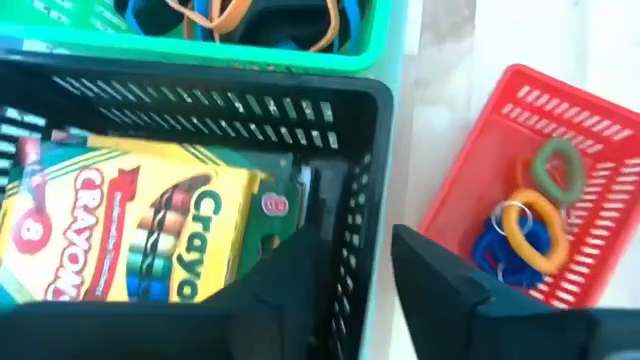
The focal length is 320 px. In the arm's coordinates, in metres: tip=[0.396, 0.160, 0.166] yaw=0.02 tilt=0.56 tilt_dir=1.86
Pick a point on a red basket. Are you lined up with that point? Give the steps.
Red basket: at (536, 110)
Where the gripper would land: (369, 242)
Offset right in the image ~ 0.131 m
Offset up in the image ~ 0.097 m
Image right, in the arm's axes = (cos(yaw), sin(yaw)) = (cos(0.02), sin(0.02)) = (1.000, 0.020)
Image up, in the arm's axes = (-sin(yaw), cos(yaw)) = (-0.020, 1.000)
Move = offset right * image right + offset up * image up = 0.131 * (1.000, 0.020) + 0.097 * (-0.020, 1.000) = (0.129, 0.100) m
Goal = tip + move = (0.396, 0.160) + (0.129, 0.100) = (0.525, 0.260) m
Distance to move = sqrt(0.129**2 + 0.100**2) = 0.163 m
Lined up (within 0.02 m)? 0.163 >= 0.02, so no
